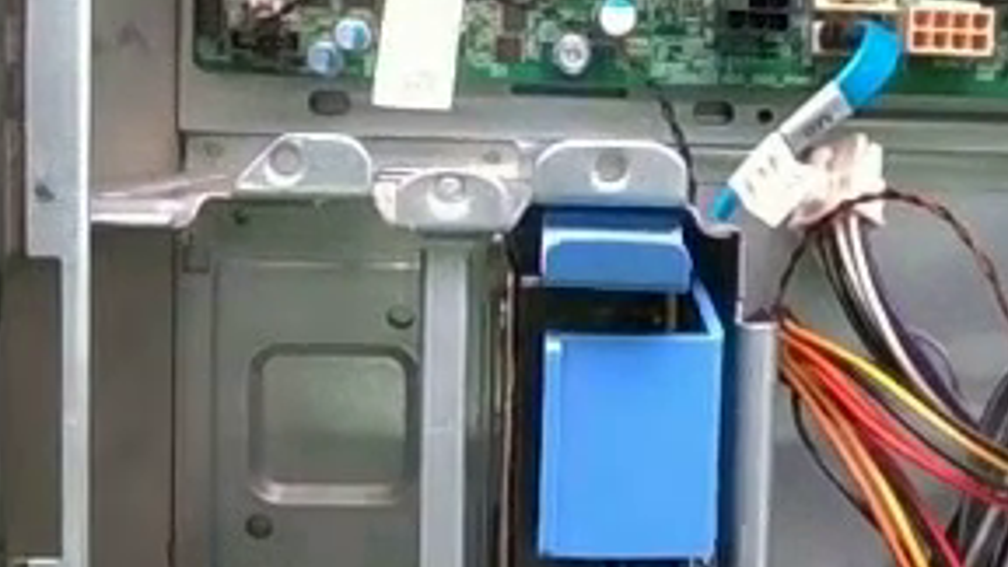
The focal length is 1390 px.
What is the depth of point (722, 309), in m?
0.17
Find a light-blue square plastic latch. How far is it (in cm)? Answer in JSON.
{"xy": [631, 390], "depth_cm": 15.8}
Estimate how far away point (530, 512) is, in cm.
16.3
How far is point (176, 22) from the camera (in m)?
0.29
